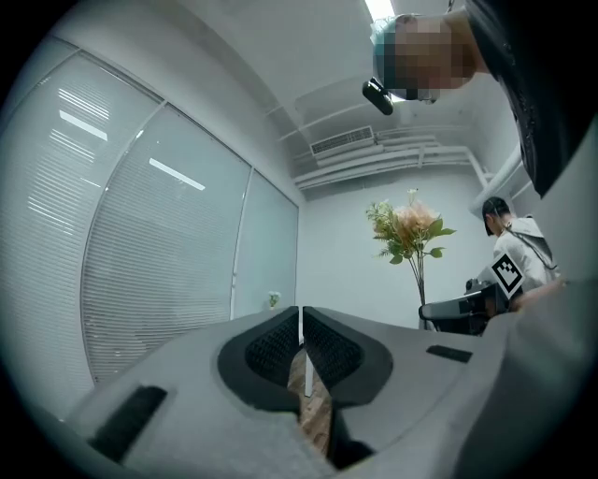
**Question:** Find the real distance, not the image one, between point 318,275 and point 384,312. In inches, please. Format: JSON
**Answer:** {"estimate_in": 23.2}

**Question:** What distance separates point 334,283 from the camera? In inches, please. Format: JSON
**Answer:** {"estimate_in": 41.6}

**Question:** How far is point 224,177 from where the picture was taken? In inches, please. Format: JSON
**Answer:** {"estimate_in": 22.7}

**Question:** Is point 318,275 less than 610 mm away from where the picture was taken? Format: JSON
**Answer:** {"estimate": false}

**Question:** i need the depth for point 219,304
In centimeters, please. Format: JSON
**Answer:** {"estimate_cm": 55.3}

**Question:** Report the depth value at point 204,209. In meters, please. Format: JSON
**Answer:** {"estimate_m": 0.499}

